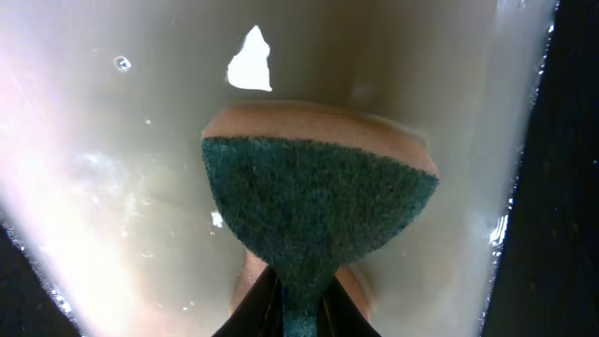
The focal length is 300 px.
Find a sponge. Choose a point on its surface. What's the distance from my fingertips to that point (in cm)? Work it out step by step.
Where the fingertips would meet: pixel (296, 278), depth ≈ 9.5 cm
Sponge: pixel (323, 178), depth ≈ 6.7 cm
Ahead = object depth - fingertip depth = 6.7 - 9.5 = -2.8 cm
Right of the fingertips ≈ 0.6 cm
Down from the fingertips ≈ -3.2 cm
Straight-line distance = sqrt(ahead^2 + right^2 + down^2) = sqrt((-2.8)^2 + 0.6^2 + (-3.2)^2) = 4.3 cm
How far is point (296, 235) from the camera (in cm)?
7.2
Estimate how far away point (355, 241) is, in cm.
7.3
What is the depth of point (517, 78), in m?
0.080
